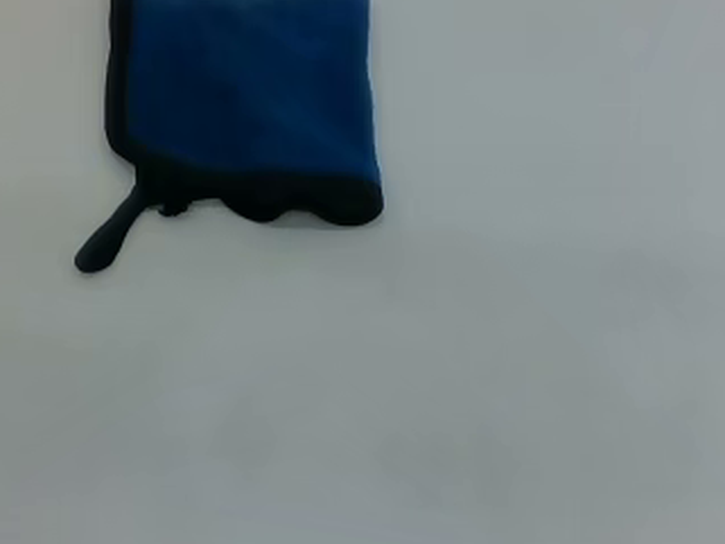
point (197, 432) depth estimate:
0.512 m
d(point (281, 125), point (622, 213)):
0.145 m
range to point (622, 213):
0.573 m
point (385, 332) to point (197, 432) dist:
0.084 m
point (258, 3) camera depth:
0.602 m
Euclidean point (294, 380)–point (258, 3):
0.177 m
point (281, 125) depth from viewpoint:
0.568 m
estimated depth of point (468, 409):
0.525 m
